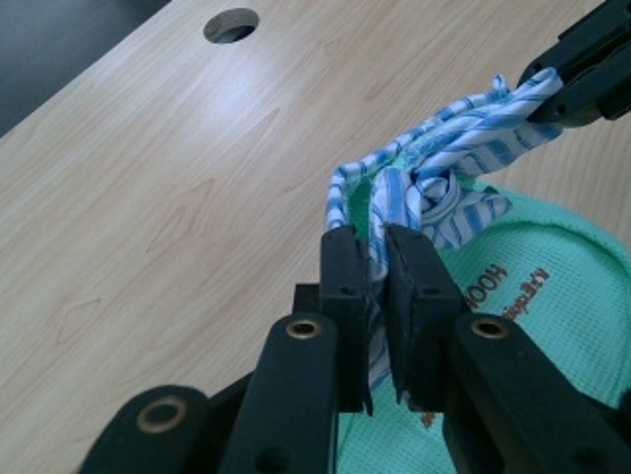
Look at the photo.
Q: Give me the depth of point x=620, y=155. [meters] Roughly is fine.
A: 0.24 metres.
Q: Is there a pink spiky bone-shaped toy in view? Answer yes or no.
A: No.
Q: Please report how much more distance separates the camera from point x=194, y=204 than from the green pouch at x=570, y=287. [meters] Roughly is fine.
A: 0.07 metres.
